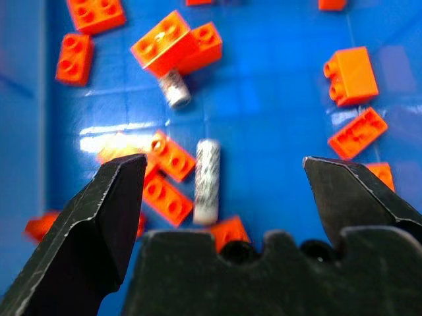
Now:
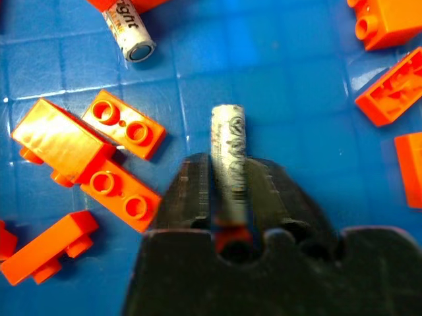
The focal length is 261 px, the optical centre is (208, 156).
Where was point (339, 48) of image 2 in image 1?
[319, 103]
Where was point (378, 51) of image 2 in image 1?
[347, 106]
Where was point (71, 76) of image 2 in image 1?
[133, 118]
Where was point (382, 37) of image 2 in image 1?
[346, 100]
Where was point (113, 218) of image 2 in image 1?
[157, 215]
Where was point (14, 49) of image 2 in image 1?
[96, 98]
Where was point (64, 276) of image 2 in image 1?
hidden
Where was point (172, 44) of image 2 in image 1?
[202, 98]
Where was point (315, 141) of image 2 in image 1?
[299, 168]
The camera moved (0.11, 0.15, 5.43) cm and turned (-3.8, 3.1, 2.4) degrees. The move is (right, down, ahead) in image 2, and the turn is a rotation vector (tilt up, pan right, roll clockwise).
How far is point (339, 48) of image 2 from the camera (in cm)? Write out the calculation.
Same point in image 1: (319, 103)
Lens distortion: small
Corrected for the turn = (319, 103) rotated by (3.8, -3.1, -2.4) degrees = (302, 82)
Parallax in x = 302 − 339 = -37 px
Pixels from centre = 302 − 208 = 94 px
Depth = (focal length × move right − pixels from centre × move ahead) / parallax = (261 × 0.11 − 94 × 5.43) / (-37) = (28.71 − 510.42) / (-37) = -481.71 / (-37) = 13.0 cm
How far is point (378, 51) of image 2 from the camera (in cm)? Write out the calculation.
Same point in image 1: (347, 106)
Lens distortion: small
Corrected for the turn = (347, 106) rotated by (3.8, -3.1, -2.4) degrees = (329, 84)
Parallax in x = 329 − 378 = -49 px
Pixels from centre = 329 − 208 = 121 px
Depth = (focal length × move right − pixels from centre × move ahead) / parallax = (261 × 0.11 − 121 × 5.43) / (-49) = (28.71 − 657.03) / (-49) = -628.32 / (-49) = 12.8 cm
